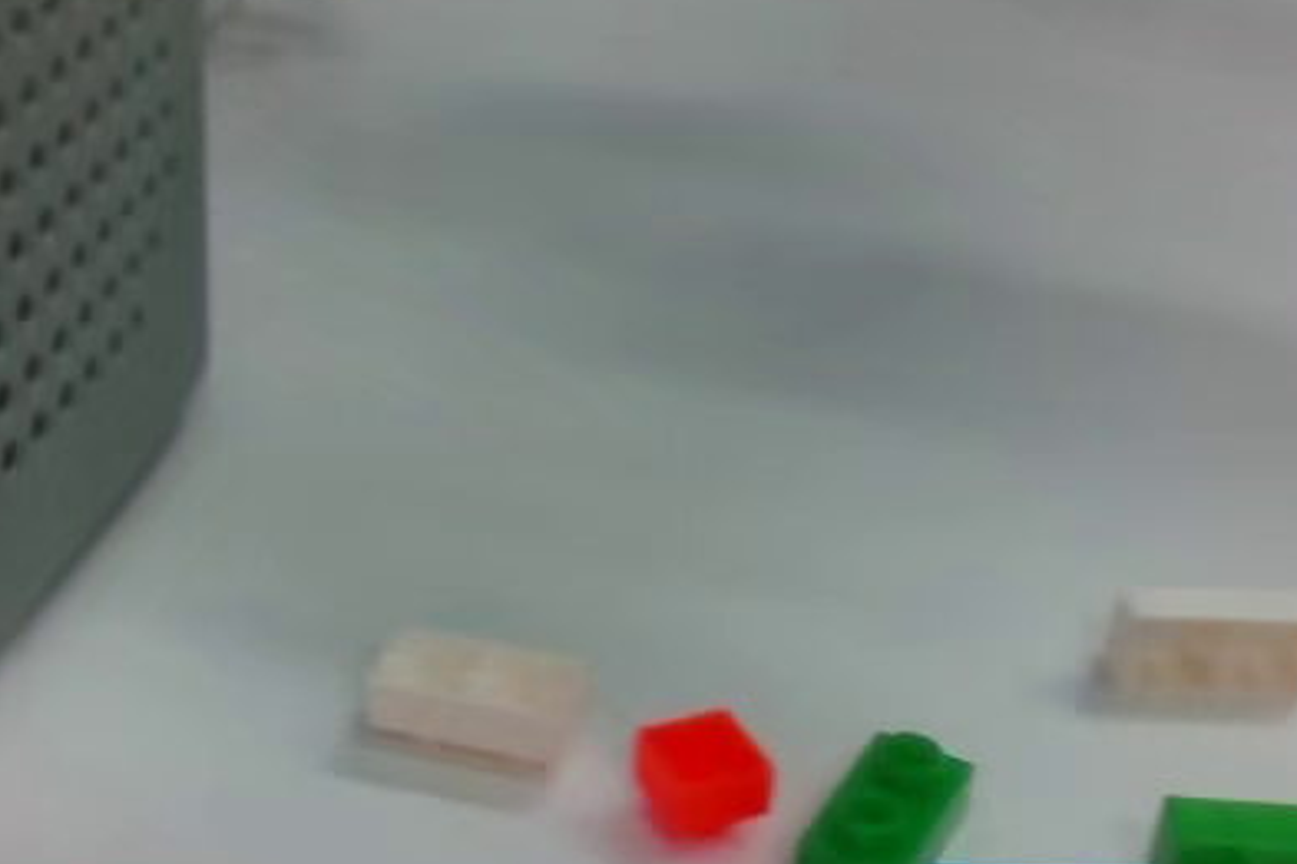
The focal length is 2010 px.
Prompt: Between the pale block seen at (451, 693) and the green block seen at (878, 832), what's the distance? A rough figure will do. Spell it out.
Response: three inches

